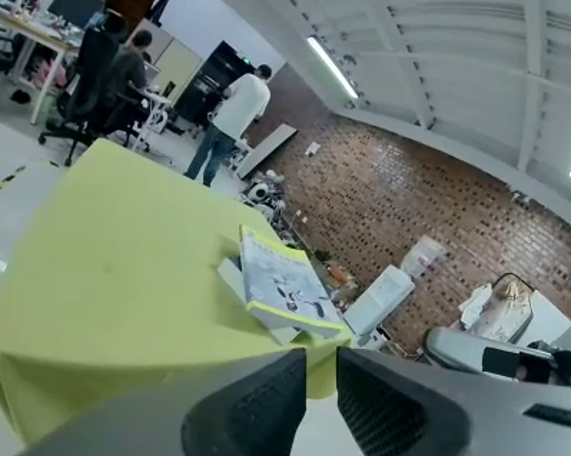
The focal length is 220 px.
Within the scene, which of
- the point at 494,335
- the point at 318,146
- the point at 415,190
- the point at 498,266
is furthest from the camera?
the point at 318,146

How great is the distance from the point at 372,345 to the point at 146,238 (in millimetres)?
2324

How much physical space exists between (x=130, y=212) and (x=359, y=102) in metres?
4.58

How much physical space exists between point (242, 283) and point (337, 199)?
3233mm

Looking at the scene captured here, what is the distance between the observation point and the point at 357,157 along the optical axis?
3448mm

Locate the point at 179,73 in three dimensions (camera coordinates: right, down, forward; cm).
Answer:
(-261.0, -369.7, 449.6)

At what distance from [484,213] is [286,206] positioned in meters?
3.20

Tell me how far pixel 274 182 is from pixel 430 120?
307.4 cm

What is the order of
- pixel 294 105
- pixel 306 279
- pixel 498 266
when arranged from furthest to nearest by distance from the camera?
pixel 294 105 > pixel 498 266 > pixel 306 279

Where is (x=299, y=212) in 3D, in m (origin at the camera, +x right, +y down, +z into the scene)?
(0.251, -0.284, 3.860)

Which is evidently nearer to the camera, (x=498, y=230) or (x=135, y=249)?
(x=135, y=249)

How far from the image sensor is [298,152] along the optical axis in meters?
4.62

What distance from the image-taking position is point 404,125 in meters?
3.01

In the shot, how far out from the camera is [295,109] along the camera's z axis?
5.47 meters

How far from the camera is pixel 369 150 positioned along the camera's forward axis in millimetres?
3324

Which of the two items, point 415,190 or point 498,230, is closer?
point 498,230

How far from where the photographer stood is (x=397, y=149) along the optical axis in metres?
2.97

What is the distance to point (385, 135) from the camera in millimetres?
3208

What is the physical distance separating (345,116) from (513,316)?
4.25m

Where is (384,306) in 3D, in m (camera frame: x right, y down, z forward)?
(1.029, 0.830, 2.034)

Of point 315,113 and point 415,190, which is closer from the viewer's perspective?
point 415,190

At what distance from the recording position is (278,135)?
5314 mm

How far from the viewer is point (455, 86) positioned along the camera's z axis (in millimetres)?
1844
